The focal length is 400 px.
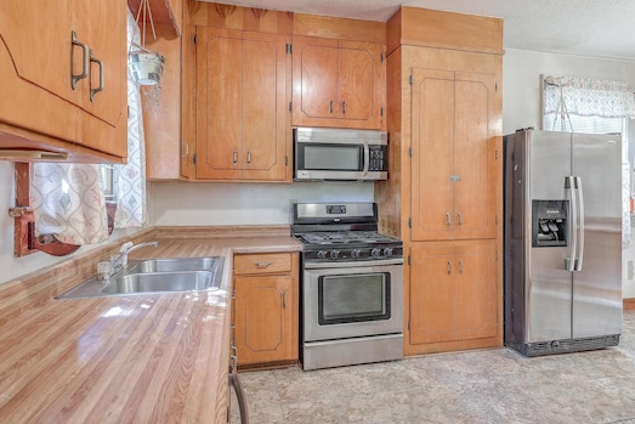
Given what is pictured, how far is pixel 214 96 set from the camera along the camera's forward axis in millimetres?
2975

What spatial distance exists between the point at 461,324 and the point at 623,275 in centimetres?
244

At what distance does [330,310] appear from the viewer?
2858 mm

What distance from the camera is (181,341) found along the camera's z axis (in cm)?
108

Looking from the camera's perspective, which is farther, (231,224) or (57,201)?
(231,224)

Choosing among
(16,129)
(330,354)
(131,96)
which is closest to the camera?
(16,129)

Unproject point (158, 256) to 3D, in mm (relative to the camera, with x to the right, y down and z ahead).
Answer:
(-920, 258, 2354)

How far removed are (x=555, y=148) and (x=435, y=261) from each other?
1.27 m

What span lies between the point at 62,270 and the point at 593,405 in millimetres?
2869

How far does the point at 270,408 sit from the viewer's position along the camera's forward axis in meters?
2.37

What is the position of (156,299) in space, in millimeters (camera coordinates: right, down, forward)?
(-589, 318, 1491)

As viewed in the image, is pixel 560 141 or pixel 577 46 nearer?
pixel 560 141

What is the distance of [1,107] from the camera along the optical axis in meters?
0.55

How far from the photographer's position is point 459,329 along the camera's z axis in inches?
124

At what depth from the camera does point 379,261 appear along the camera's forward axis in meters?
2.92

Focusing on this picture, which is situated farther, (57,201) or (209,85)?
(209,85)

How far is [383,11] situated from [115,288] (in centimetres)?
266

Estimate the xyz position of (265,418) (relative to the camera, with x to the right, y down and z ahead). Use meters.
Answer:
(-0.29, 1.14, 2.27)

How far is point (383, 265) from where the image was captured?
293cm

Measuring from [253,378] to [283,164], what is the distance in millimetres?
1542

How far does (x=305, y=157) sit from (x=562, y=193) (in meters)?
2.02

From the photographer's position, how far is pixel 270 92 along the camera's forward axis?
10.0ft

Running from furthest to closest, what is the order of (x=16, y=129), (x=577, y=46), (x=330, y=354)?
1. (x=577, y=46)
2. (x=330, y=354)
3. (x=16, y=129)
